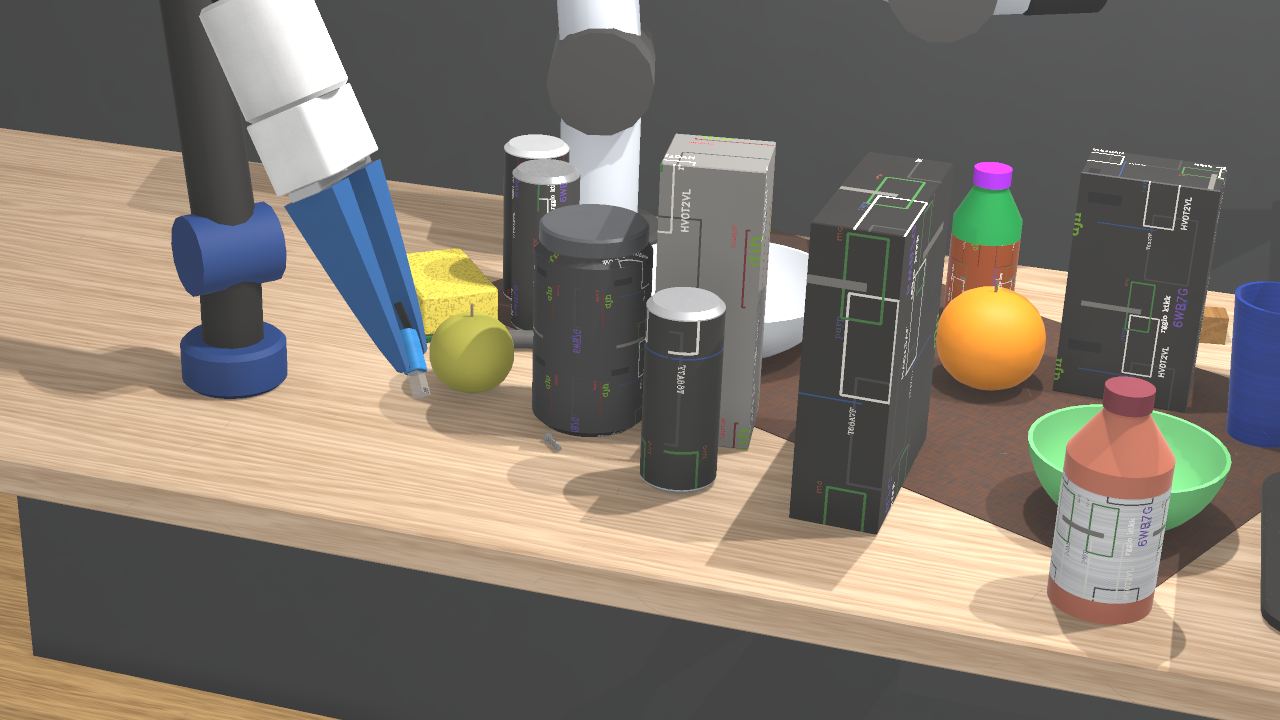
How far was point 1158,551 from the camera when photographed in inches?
48.15

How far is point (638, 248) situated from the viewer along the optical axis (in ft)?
4.581

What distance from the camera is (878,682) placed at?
2.335 meters

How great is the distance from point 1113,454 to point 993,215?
430 mm

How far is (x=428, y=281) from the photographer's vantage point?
1598 millimetres

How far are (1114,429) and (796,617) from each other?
0.226 metres

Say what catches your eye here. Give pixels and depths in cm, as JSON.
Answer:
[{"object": "bottle", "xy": [984, 234], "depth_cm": 158.8}]

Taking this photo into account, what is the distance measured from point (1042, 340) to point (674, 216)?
12.84 inches

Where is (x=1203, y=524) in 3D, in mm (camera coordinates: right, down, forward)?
(380, 111, 1350)

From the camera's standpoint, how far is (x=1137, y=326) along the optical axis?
1499 mm

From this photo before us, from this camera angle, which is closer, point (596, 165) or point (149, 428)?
point (149, 428)

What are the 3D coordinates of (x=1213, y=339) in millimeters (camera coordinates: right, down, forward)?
(469, -17, 1638)

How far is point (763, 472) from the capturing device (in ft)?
4.592

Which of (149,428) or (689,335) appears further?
(149,428)

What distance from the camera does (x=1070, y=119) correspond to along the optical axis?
201.8 centimetres

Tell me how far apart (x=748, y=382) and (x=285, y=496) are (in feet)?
1.080

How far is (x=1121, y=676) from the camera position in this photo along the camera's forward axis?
3.922ft

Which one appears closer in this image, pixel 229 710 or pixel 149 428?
pixel 149 428
